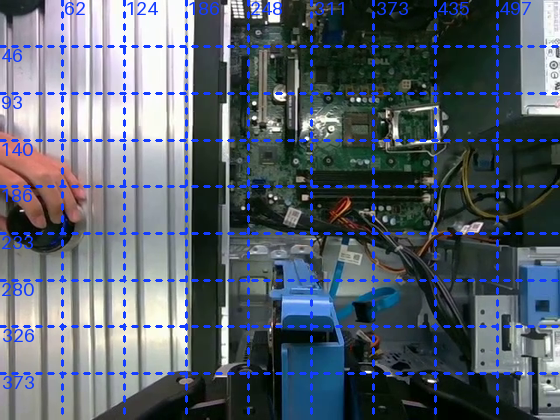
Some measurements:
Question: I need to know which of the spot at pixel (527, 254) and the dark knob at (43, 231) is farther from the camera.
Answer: The dark knob at (43, 231).

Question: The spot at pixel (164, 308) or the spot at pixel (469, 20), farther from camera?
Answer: The spot at pixel (164, 308).

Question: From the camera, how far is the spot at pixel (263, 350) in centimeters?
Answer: 13.7 centimeters.

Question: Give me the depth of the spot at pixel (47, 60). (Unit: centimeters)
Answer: 42.8 centimeters.

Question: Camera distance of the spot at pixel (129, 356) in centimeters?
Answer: 42.6 centimeters.

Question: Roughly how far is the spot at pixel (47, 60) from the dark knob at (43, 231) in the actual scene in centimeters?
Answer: 21.9 centimeters.

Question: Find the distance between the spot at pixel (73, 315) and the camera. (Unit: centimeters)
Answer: 42.5 centimeters.

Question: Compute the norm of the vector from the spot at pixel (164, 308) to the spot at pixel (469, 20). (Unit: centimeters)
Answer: 46.7 centimeters.

